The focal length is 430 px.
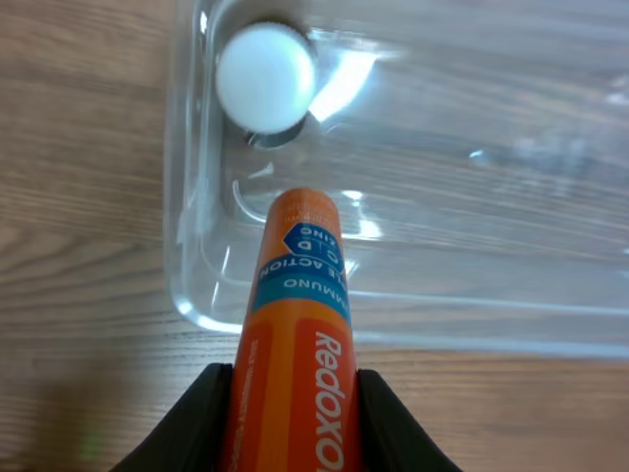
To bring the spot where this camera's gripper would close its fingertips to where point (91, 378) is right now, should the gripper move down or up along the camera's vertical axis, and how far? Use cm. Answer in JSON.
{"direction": "down", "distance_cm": 6.0}

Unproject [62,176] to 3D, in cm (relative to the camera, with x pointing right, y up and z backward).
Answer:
(-14.1, 3.3, -22.8)

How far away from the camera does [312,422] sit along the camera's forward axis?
71 mm

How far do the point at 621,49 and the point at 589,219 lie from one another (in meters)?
0.099

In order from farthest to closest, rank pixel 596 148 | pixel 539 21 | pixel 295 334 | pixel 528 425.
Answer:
pixel 528 425
pixel 596 148
pixel 539 21
pixel 295 334

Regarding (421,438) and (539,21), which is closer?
(421,438)

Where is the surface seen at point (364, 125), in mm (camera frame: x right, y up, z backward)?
(28, 62, -241)

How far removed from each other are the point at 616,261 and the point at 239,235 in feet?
0.815

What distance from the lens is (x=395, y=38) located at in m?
0.227

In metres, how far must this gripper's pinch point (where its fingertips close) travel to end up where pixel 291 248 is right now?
0.037

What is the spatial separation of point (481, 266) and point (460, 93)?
4.31 inches

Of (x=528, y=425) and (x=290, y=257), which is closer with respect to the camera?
(x=290, y=257)

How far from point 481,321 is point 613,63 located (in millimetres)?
171

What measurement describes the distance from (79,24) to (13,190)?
0.321 ft

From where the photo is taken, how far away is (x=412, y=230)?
0.871 ft

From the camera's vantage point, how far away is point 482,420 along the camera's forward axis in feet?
1.062

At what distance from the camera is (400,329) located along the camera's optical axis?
0.288 meters

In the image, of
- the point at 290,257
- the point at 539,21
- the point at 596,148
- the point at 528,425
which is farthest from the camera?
the point at 528,425

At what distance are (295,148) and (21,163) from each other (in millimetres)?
151

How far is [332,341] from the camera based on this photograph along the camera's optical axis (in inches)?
3.53

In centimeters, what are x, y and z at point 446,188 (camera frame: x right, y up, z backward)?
(7.8, 2.8, -25.9)

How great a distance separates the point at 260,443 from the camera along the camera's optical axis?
68mm

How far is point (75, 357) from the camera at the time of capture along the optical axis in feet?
0.873

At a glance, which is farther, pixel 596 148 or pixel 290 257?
pixel 596 148

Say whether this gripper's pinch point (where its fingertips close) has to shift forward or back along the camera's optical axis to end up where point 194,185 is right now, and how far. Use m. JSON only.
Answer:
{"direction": "forward", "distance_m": 0.145}

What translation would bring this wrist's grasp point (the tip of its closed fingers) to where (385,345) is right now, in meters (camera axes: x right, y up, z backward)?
(0.054, -0.040, -0.196)

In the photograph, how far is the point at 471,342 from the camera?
29.9cm
